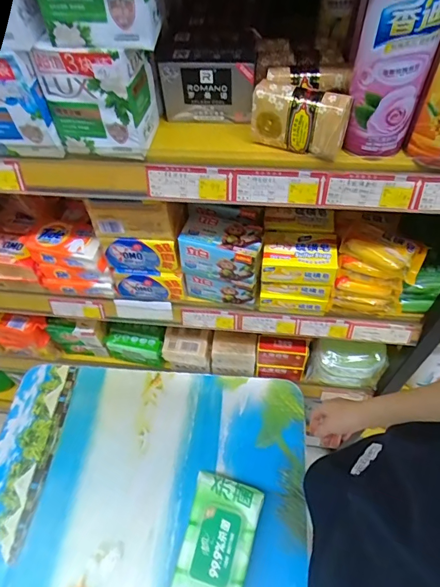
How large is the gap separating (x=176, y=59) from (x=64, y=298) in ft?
1.356

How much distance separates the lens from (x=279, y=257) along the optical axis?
0.547m

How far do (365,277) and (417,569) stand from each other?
0.383 m

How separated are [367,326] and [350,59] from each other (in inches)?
14.72

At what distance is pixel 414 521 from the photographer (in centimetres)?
25.3

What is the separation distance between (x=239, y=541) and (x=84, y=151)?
1.926 feet

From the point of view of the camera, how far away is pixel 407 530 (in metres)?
0.257

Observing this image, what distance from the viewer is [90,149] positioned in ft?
1.388

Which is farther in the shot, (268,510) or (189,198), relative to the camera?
(268,510)

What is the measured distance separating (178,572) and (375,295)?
49.8 centimetres

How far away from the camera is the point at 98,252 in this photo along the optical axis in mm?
588

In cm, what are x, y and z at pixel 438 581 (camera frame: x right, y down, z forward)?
(11.8, 15.6, 22.0)

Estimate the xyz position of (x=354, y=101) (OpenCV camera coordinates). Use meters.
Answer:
(0.123, -0.176, 0.372)

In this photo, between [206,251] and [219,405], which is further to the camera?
[219,405]

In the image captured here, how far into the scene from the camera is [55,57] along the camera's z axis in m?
0.352

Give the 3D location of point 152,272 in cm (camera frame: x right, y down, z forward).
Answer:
(-10.1, -3.1, 60.1)

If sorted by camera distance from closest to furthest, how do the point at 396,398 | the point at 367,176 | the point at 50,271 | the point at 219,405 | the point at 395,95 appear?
1. the point at 395,95
2. the point at 367,176
3. the point at 396,398
4. the point at 50,271
5. the point at 219,405

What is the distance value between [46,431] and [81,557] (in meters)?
0.237

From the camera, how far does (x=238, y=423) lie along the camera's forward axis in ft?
2.590

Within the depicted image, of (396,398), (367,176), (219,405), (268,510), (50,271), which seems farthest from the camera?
(219,405)

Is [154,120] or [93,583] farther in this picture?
[93,583]

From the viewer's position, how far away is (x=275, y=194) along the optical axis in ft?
1.397

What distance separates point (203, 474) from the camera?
67.7 cm
